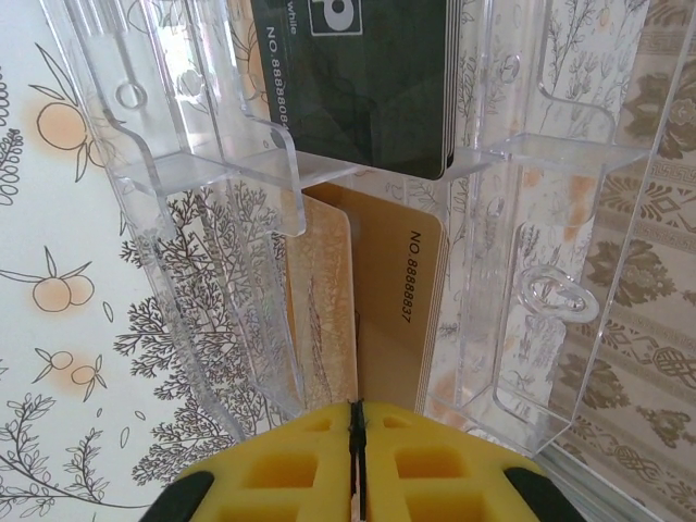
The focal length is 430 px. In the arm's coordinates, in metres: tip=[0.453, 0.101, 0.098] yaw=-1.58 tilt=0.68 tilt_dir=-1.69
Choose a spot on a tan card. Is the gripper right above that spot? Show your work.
Tan card: at (324, 306)
Going straight down, the gripper lands at: (206, 276)
Error right in the image ≈ 0.019 m
Error up in the image ≈ 0.003 m
Image right, in the arm's axes = (cos(yaw), sin(yaw)) = (cos(-1.58), sin(-1.58)) = (-0.009, -1.000)
Image up, in the arm's axes = (-sin(yaw), cos(yaw)) = (1.000, -0.009)
Move = error right × image right + error up × image up = 0.019 × (-0.009, -1.000) + 0.003 × (1.000, -0.009) = (0.003, -0.019) m
Goal = tip + move = (0.453, 0.101) + (0.003, -0.019) = (0.456, 0.082) m
Distance to move = √(0.003² + (-0.019)²) = 0.019 m
Lined up (within 0.02 m)? 0.019 < 0.02, so yes
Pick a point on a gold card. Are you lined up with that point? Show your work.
Gold card: at (402, 315)
Going straight down, the gripper lands at: (206, 276)
Error right in the image ≈ 0.029 m
Error up in the image ≈ 0.007 m (measured parallel to the ground, though from here the point appears below the landing spot)
Image right, in the arm's axes = (cos(yaw), sin(yaw)) = (cos(-1.58), sin(-1.58)) = (-0.009, -1.000)
Image up, in the arm's axes = (-sin(yaw), cos(yaw)) = (1.000, -0.009)
Move = error right × image right + error up × image up = 0.029 × (-0.009, -1.000) + 0.007 × (1.000, -0.009) = (0.007, -0.029) m
Goal = tip + move = (0.453, 0.101) + (0.007, -0.029) = (0.460, 0.072) m
Distance to move = √(0.007² + (-0.029)²) = 0.030 m
Lined up (within 0.02 m)? 0.030 ≥ 0.02, so no
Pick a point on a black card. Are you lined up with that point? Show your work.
Black card: at (358, 88)
Going straight down, the gripper lands at: (206, 276)
Error right in the image ≈ 0.021 m
Error up in the image ≈ 0.065 m
Image right, in the arm's axes = (cos(yaw), sin(yaw)) = (cos(-1.58), sin(-1.58)) = (-0.009, -1.000)
Image up, in the arm's axes = (-sin(yaw), cos(yaw)) = (1.000, -0.009)
Move = error right × image right + error up × image up = 0.021 × (-0.009, -1.000) + 0.065 × (1.000, -0.009) = (0.065, -0.022) m
Goal = tip + move = (0.453, 0.101) + (0.065, -0.022) = (0.518, 0.079) m
Distance to move = √(0.065² + (-0.022)²) = 0.069 m
Lined up (within 0.02 m)? 0.069 ≥ 0.02, so no
